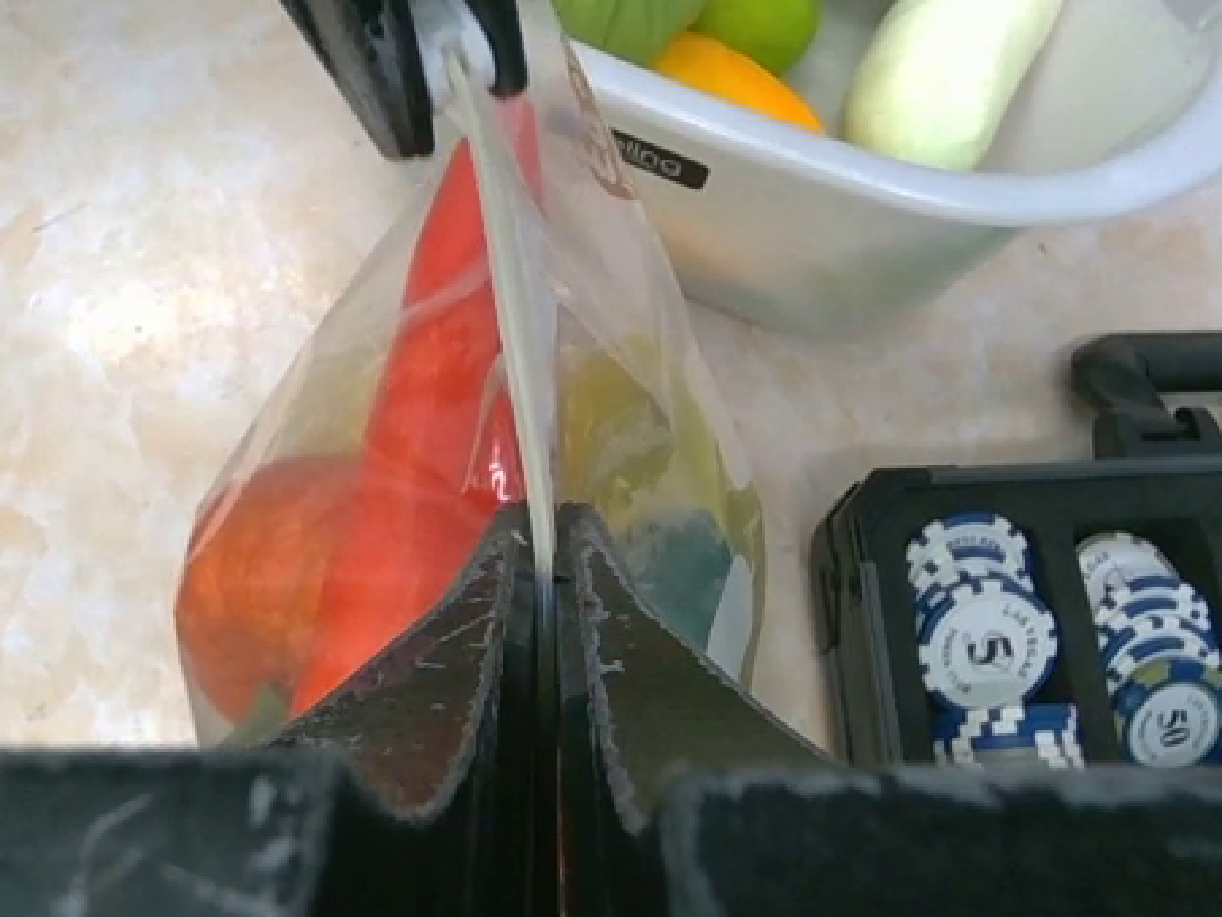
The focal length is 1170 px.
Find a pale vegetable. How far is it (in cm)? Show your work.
Position in the image: (958, 39)
Endpoints: (891, 8), (1019, 77)
Apparent size = √((1019 - 891)² + (77 - 8)²) = 145 px
True size ≈ 4.9 cm
Depth = focal length × true size / apparent size = 1170 × 4.9 / 145 = 39.5 cm
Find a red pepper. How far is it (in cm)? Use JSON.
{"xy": [442, 477], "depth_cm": 17.4}
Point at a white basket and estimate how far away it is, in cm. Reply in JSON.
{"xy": [823, 233], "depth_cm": 31.1}
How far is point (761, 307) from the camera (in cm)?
38.0
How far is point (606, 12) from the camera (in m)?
0.299
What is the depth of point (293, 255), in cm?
39.8
